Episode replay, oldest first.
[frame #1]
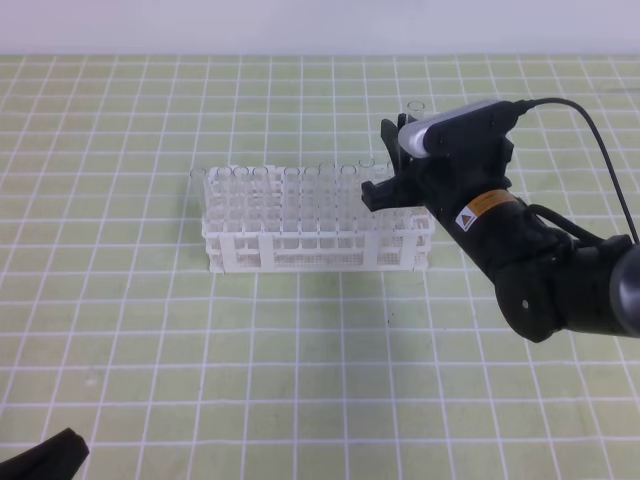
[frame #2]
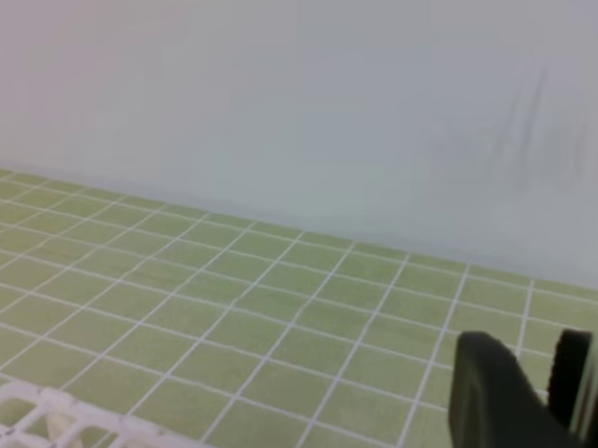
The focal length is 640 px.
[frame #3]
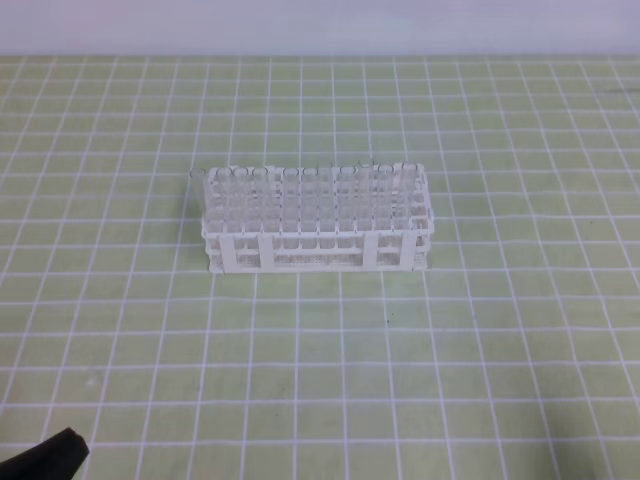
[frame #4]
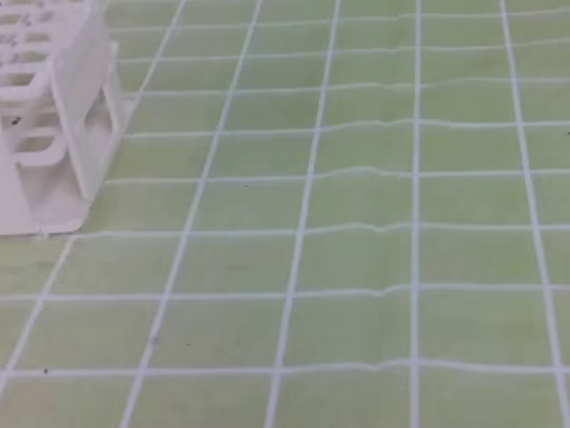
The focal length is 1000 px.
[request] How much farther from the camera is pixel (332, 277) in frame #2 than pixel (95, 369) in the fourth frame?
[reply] 5.7 inches
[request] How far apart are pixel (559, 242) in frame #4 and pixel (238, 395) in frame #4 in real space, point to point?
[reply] 5.5 inches
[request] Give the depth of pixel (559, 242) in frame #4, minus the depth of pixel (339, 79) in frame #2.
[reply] -4.9 inches
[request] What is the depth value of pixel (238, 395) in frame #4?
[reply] 13.2 inches
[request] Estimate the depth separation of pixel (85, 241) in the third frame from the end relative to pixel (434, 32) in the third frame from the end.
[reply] 2.9 inches
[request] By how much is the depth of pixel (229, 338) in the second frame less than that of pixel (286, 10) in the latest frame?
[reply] 6.5 inches
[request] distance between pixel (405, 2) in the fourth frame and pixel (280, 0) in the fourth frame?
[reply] 3.0 inches
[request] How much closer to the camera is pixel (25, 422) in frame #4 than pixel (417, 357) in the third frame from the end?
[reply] 2.8 inches
